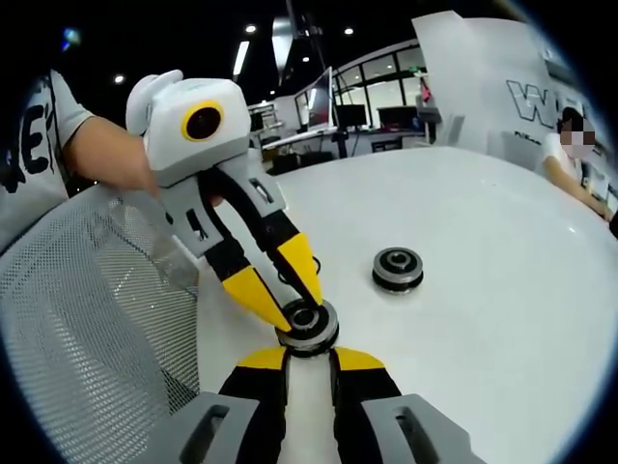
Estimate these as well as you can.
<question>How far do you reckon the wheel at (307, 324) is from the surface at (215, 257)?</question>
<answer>I'd say 7 cm.</answer>
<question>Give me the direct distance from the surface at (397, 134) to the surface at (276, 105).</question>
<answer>Close to 367 cm.</answer>
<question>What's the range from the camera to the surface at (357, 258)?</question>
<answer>The depth is 20 cm.</answer>
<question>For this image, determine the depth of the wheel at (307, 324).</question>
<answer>It's roughly 12 cm from the lens.</answer>
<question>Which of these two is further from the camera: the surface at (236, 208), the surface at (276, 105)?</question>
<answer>The more distant is the surface at (276, 105).</answer>
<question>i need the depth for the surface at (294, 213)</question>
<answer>The camera is 32 cm from the surface at (294, 213).</answer>
